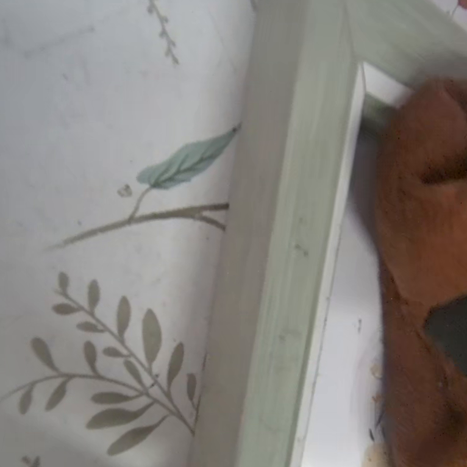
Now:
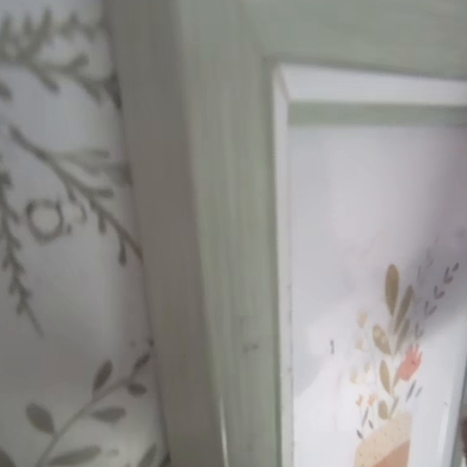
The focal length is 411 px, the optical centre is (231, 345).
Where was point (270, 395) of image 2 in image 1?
moved
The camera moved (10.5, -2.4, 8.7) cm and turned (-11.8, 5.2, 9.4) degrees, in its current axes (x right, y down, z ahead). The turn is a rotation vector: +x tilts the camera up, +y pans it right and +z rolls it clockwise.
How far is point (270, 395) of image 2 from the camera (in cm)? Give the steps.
In image 1: it moved, so can't triangulate
Estimated depth ≈ 8.1 cm
